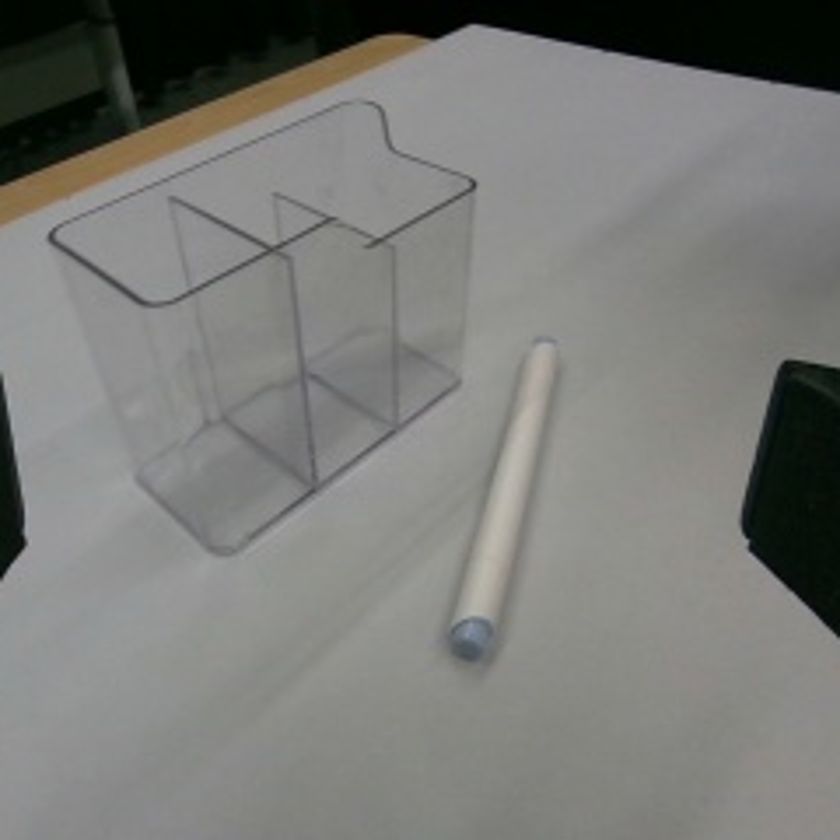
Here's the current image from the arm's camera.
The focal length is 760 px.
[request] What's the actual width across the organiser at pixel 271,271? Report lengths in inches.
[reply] 5.2 in.
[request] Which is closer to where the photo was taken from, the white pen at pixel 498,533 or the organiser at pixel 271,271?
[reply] The organiser.
